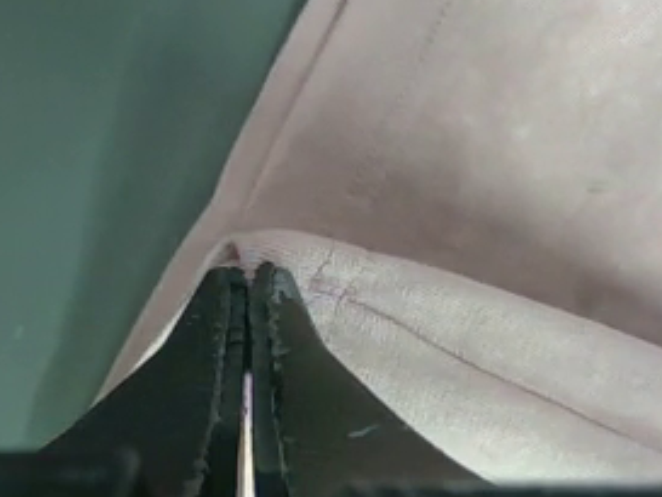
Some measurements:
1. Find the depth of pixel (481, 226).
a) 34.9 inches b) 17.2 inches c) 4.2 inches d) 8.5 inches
d
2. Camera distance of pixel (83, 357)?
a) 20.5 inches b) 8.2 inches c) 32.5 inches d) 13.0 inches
b
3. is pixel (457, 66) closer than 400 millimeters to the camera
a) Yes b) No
a
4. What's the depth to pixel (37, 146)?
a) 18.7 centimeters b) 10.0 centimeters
a
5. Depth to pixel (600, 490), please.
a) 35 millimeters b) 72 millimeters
a
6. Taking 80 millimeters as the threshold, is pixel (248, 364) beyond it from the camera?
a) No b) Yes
b
